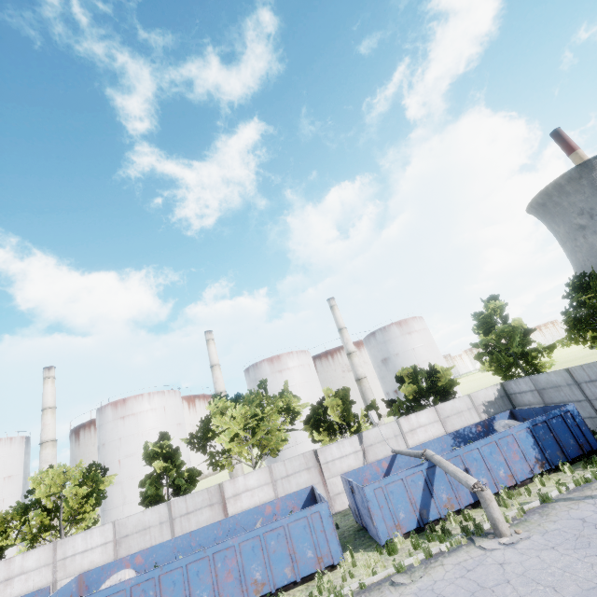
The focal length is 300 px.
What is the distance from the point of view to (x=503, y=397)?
22.1 meters

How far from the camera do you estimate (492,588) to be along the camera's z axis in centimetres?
809

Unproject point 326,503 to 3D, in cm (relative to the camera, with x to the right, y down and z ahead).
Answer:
(119, 855, 1246)

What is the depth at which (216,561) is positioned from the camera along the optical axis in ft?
37.4

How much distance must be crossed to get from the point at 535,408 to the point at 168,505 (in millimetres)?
22015

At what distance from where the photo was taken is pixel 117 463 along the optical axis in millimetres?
43438

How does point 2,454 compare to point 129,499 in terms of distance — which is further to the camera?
point 2,454

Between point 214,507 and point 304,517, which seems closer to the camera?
point 304,517

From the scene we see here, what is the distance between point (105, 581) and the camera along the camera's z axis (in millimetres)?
12688

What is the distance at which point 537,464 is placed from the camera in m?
13.8

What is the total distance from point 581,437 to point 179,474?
2541 centimetres

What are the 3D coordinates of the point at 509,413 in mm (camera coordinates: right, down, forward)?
(13360, 7285, 18875)

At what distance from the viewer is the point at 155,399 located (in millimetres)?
48344

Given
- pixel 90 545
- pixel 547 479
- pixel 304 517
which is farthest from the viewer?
pixel 90 545

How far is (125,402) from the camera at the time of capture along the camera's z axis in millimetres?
46625

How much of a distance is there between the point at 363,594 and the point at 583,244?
343 ft

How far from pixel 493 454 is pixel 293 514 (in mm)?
9499

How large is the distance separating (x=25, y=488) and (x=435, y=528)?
6389 cm

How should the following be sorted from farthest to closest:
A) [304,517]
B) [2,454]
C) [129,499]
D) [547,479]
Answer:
[2,454], [129,499], [547,479], [304,517]

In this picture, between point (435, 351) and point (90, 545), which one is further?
point (435, 351)

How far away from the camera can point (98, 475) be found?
2091 centimetres

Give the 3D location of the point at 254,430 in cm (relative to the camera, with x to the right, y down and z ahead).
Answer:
(-318, 948, 2144)

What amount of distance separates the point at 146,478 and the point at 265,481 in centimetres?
978
